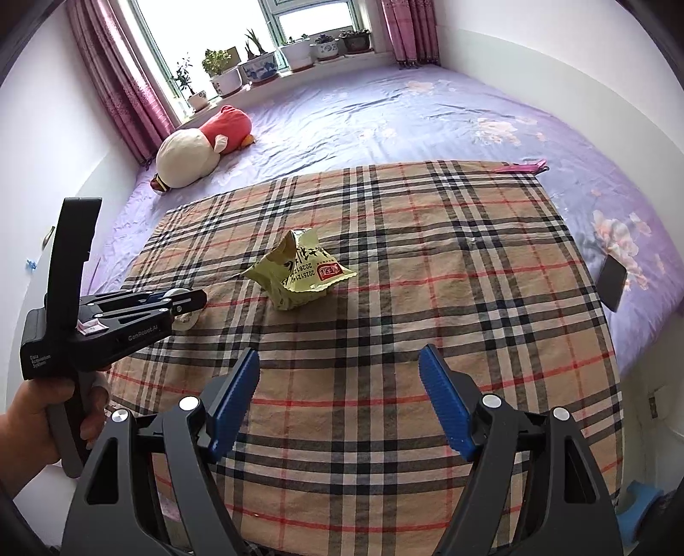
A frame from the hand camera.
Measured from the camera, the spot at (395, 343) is 17 cm away.
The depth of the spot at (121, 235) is 90 cm.
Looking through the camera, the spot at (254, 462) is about 14 cm away.
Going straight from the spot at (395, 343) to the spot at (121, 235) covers 132 cm.
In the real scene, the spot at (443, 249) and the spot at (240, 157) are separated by 106 cm, point to point.
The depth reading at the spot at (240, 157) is 99 cm.
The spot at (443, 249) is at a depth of 20 cm.
